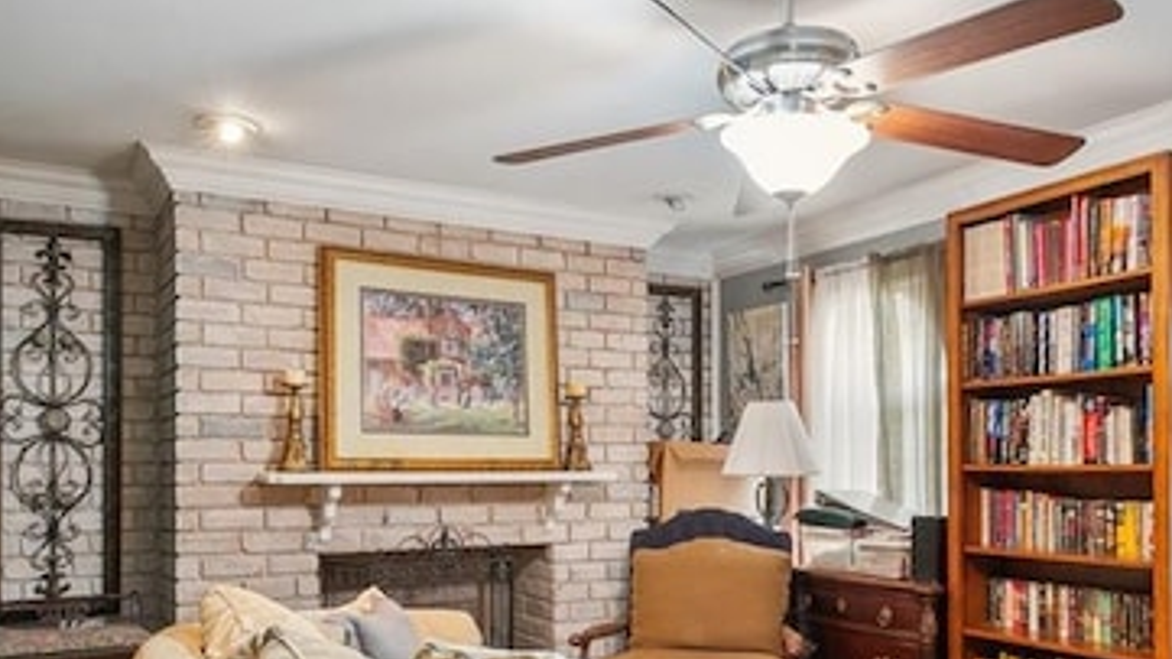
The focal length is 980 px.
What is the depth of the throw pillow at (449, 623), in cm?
348.3
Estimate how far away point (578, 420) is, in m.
4.590
